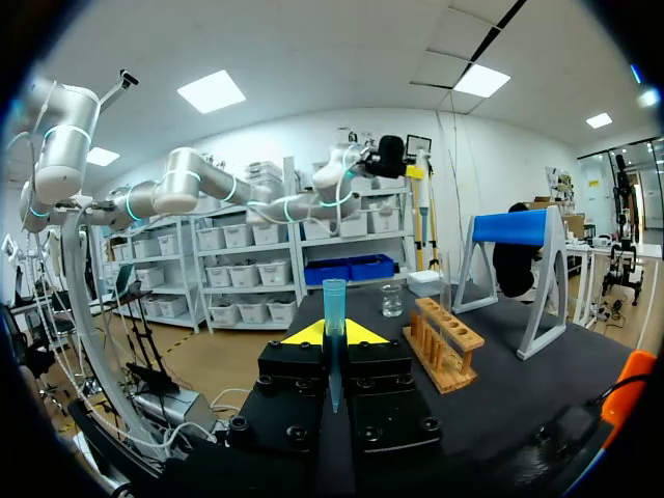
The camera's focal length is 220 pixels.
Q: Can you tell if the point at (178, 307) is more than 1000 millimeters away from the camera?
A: yes
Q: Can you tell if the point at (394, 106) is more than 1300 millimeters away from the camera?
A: yes
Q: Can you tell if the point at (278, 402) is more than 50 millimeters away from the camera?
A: yes
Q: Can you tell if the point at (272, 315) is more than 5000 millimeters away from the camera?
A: no
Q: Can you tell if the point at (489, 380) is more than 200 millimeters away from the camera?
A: yes
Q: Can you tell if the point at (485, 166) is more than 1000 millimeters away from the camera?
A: yes
